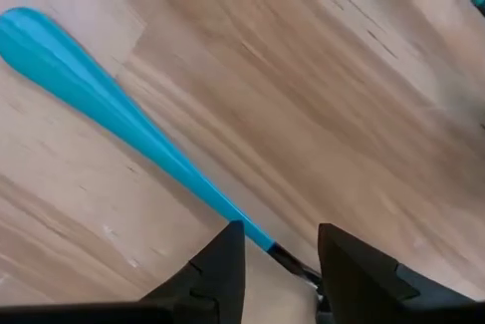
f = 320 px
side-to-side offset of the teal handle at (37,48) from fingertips 3.1 in to the left
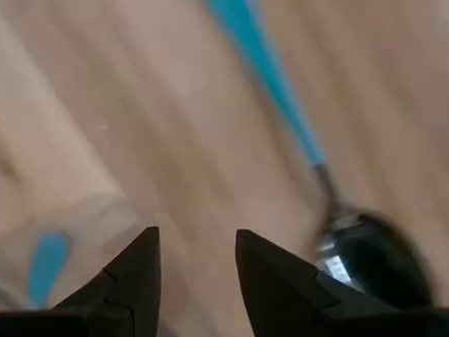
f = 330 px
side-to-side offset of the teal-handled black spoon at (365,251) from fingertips 3.2 in to the right
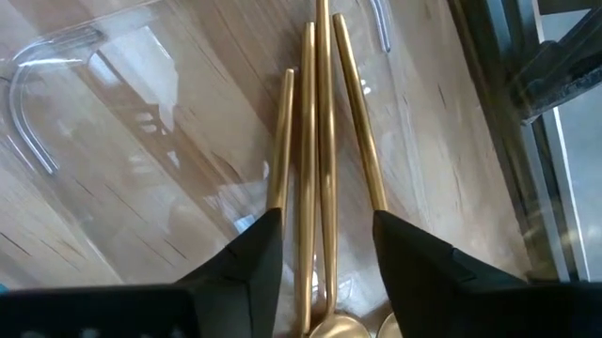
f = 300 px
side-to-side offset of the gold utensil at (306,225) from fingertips 0.4 in to the left
